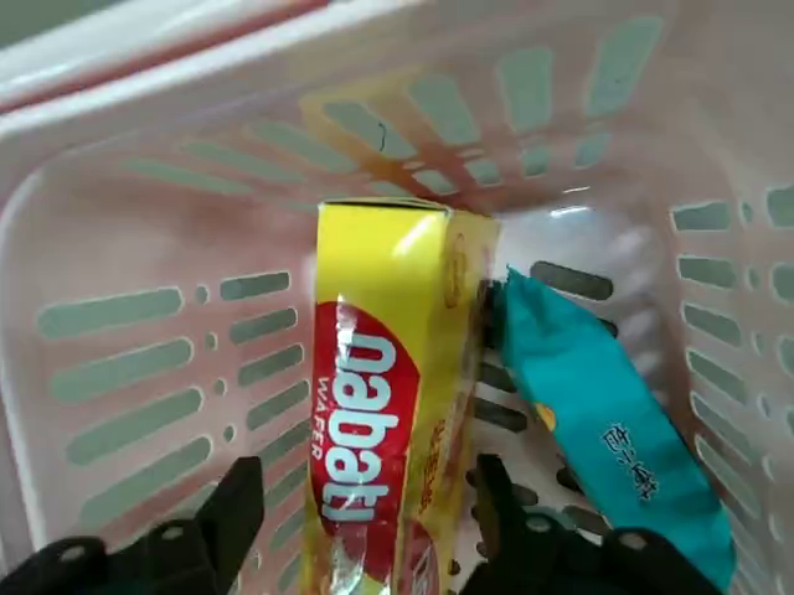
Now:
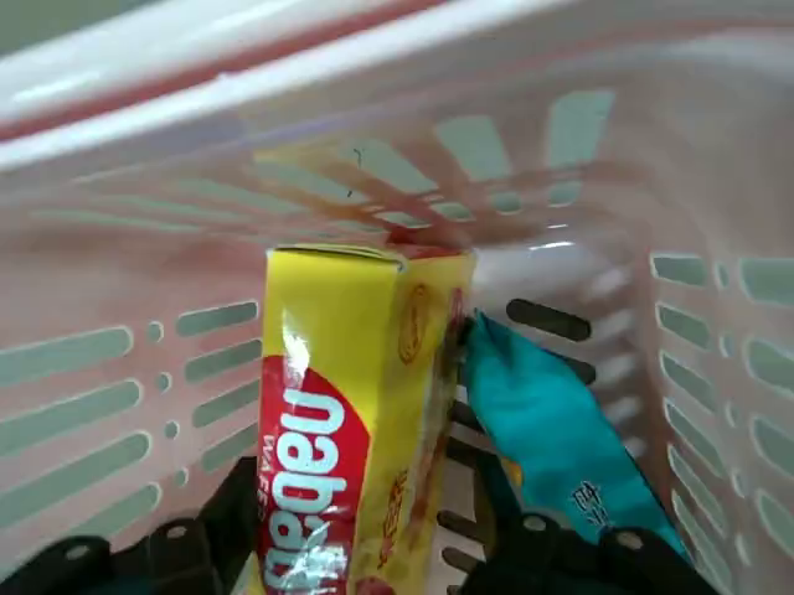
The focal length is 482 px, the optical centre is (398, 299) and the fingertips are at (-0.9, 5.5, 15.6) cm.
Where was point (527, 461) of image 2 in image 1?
[559, 405]
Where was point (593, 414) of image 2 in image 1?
[621, 361]
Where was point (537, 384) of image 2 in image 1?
[568, 333]
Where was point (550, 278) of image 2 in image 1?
[571, 240]
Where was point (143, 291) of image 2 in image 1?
[191, 254]
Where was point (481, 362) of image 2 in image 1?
[512, 315]
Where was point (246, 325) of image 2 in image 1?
[280, 294]
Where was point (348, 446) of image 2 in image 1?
[400, 384]
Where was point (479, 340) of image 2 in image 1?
[510, 294]
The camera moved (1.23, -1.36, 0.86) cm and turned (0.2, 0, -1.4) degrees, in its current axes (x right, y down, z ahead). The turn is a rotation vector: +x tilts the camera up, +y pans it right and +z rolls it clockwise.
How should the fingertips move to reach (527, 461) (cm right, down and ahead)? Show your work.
In image 1: (559, 405)
Lens distortion: small
Corrected for the turn = (559, 405) rotated by (-0.2, 0, 1.4) degrees = (556, 411)
Shift in y = 411 − 461 = -50 px
Pixels from centre = 411 − 299 = 112 px
Depth = (focal length × move down − pixels from centre × move ahead) ÷ shift = (482 × (-1.36) − 112 × 0.86) ÷ (-50) = (-655.52 − 96.32) ÷ (-50) = -751.84 ÷ (-50) = 15.0 cm
Right of the camera = (x − centre x) × depth ÷ focal length = (527 − 398) × 15.0 ÷ 482 = 4.0 cm
Down from the camera = (y − centre y) × depth ÷ focal length = (461 − 299) × 15.0 ÷ 482 = 5.0 cm
From the fingertips = (right, down, depth) − fingertips = (4.0, 5.0, 15.0) − (-0.9, 5.5, 15.6) = (4.9, -0.5, -0.6) cm
Between the fingers? maybe
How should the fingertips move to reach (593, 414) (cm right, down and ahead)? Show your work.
In image 1: (621, 361)
Lens distortion: small
Corrected for the turn = (621, 361) rotated by (-0.2, 0, 1.4) degrees = (620, 368)
Shift in y = 368 − 414 = -46 px
Pixels from centre = 368 − 299 = 69 px
Depth = (focal length × move down − pixels from centre × move ahead) ÷ shift = (482 × (-1.36) − 69 × 0.86) ÷ (-46) = (-655.52 − 59.34) ÷ (-46) = -714.86 ÷ (-46) = 15.5 cm
Right of the camera = (x − centre x) × depth ÷ focal length = (593 − 398) × 15.5 ÷ 482 = 6.3 cm
Down from the camera = (y − centre y) × depth ÷ focal length = (414 − 299) × 15.5 ÷ 482 = 3.7 cm
From the fingertips = (right, down, depth) − fingertips = (6.3, 3.7, 15.5) − (-0.9, 5.5, 15.6) = (7.2, -1.8, -0.1) cm
Between the fingers? no
